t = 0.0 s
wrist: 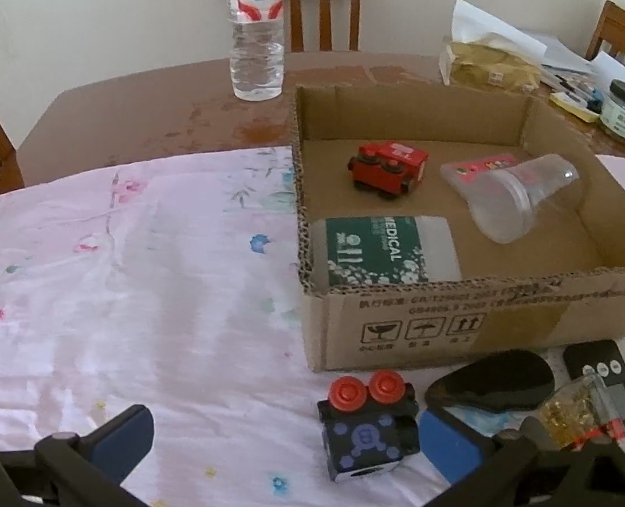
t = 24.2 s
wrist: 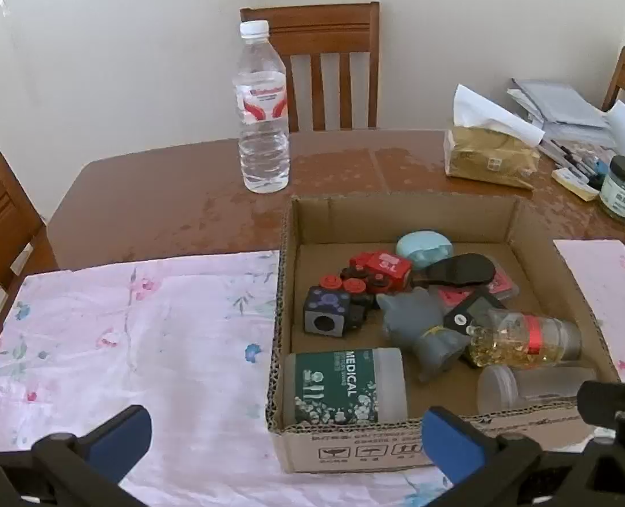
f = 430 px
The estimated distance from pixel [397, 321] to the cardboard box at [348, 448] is 0.103 m.
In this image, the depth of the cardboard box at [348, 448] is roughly 0.242 m.
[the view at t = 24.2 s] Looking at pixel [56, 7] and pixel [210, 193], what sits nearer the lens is pixel [210, 193].
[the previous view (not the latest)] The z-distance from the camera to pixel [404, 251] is 0.234 m.
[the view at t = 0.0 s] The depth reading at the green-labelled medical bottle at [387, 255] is 0.231 m.
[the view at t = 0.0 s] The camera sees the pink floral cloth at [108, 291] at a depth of 0.277 m.
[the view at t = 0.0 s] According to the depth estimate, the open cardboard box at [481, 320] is 0.213 m from the camera.
